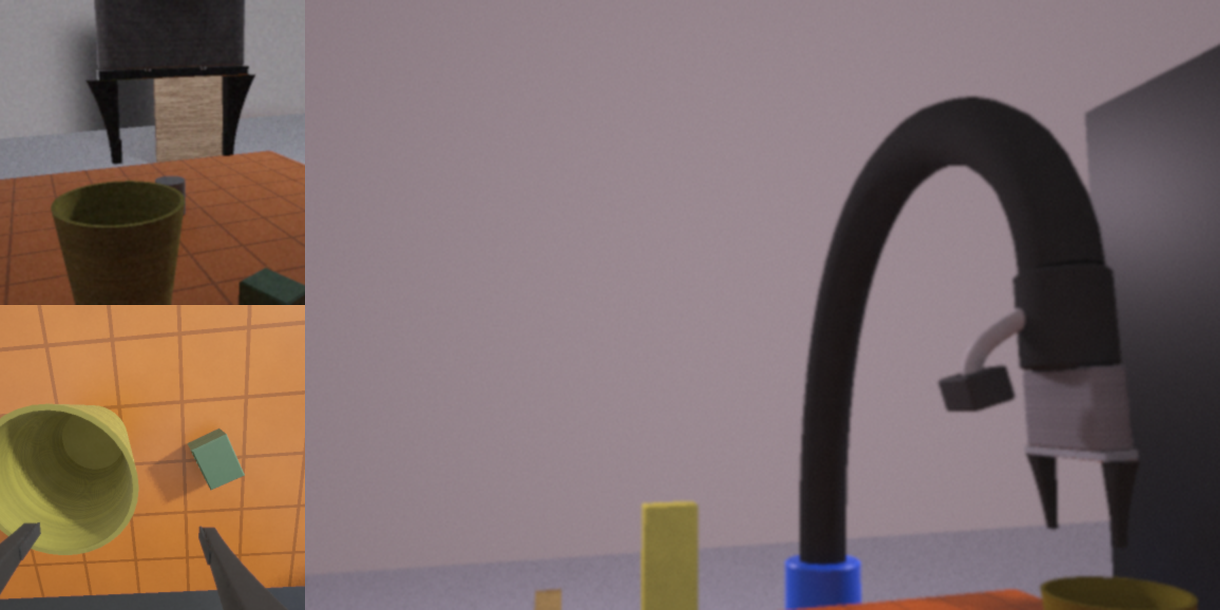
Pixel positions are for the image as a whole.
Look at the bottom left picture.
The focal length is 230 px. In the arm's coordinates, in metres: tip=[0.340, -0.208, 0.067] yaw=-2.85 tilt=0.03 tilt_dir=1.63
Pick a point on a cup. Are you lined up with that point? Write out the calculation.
Cup: pixel (58, 475)
Spot straight below the gripper: (128, 476)
Gap right in the image ≈ -0.059 m
Gap up in the image ≈ -0.017 m
Image right, in the arm's axes = (cos(yaw), sin(yaw)) = (cos(-2.85), sin(-2.85)) = (-0.958, -0.287)
Image up, in the arm's axes = (-sin(yaw), cos(yaw)) = (0.287, -0.958)
Move = gap right · image right + gap up · image up = -0.059 · (-0.958, -0.287) + (-0.017) · (0.287, -0.958) = (0.052, 0.033) m
Target = tip + move = (0.340, -0.208) + (0.052, 0.033) = (0.392, -0.175) m
Distance to move = √(0.052² + 0.033²) = 0.062 m
Lined up (within 0.02 m)? 0.062 ≥ 0.02, so no
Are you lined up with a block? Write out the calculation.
Block: pixel (215, 458)
Spot straight below the gripper: (128, 476)
Gap right in the image ≈ 0.067 m
Gap up in the image ≈ -0.001 m
Image right, in the arm's axes = (cos(yaw), sin(yaw)) = (cos(-2.85), sin(-2.85)) = (-0.958, -0.287)
Image up, in the arm's axes = (-sin(yaw), cos(yaw)) = (0.287, -0.958)
Move = gap right · image right + gap up · image up = 0.067 · (-0.958, -0.287) + (-0.001) · (0.287, -0.958) = (-0.064, -0.018) m
Target = tip + move = (0.340, -0.208) + (-0.064, -0.018) = (0.276, -0.226) m
Distance to move = √((-0.064)² + (-0.018)²) = 0.066 m
Lined up (within 0.02 m)? 0.066 ≥ 0.02, so no
